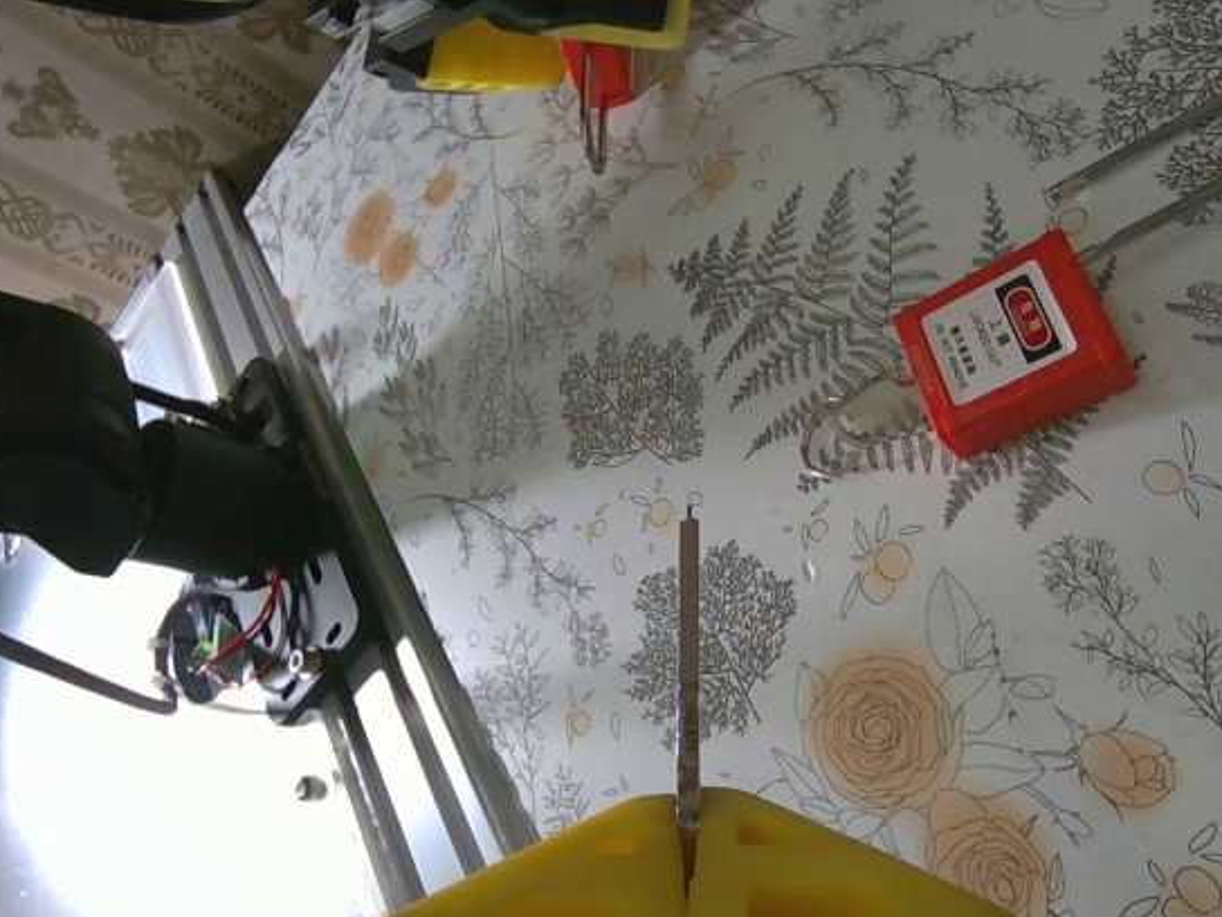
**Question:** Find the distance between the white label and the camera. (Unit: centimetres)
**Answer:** 20.9

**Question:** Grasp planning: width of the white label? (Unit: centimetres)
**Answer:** 3.0

